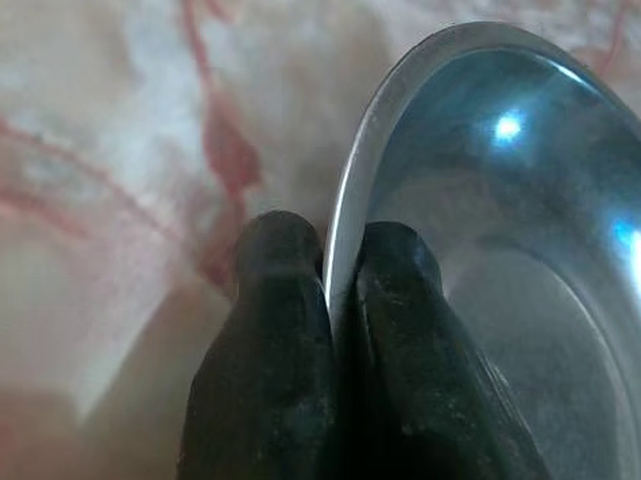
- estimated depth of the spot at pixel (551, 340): 6.6 inches.
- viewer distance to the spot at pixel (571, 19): 9.5 inches.
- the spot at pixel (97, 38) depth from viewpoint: 4.7 inches.
